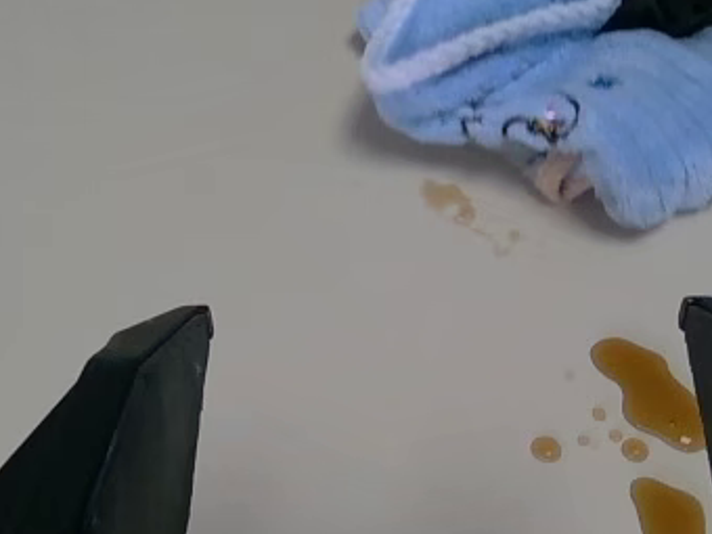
Q1. Point to a fainter amber trace.
A1. x=453, y=208

